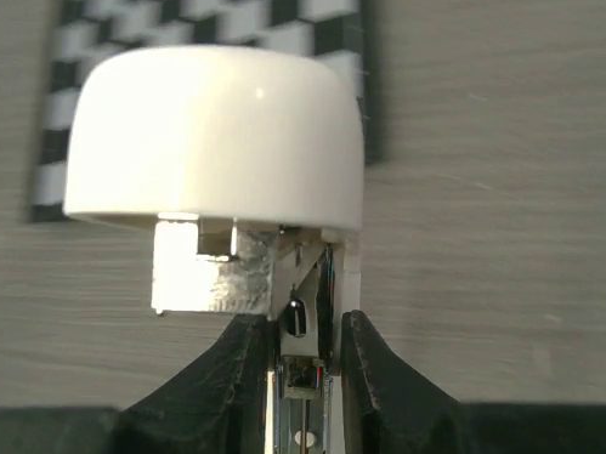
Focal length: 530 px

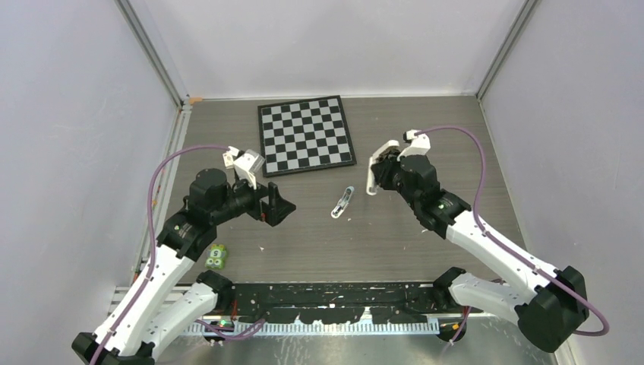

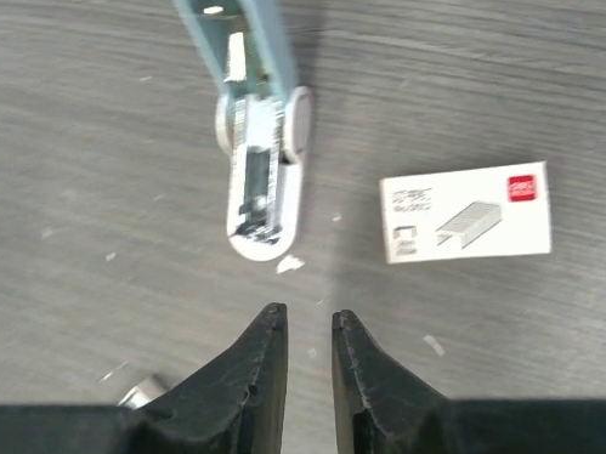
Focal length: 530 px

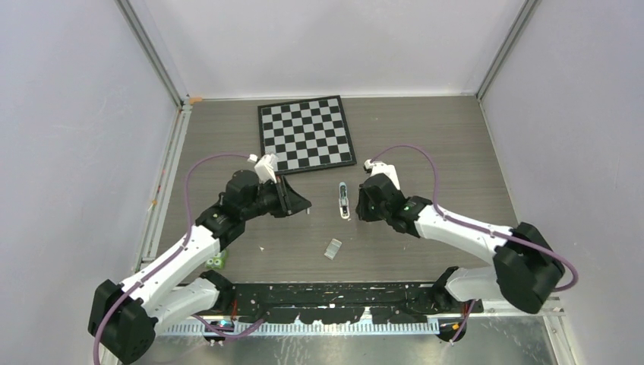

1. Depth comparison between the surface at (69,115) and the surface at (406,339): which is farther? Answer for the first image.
surface at (69,115)
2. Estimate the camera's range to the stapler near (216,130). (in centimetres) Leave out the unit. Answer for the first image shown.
11.1
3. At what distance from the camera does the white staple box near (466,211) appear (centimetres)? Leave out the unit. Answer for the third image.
17.4
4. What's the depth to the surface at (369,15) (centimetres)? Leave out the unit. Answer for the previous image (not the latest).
19.5
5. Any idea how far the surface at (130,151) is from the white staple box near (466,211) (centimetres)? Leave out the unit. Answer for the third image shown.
14.1
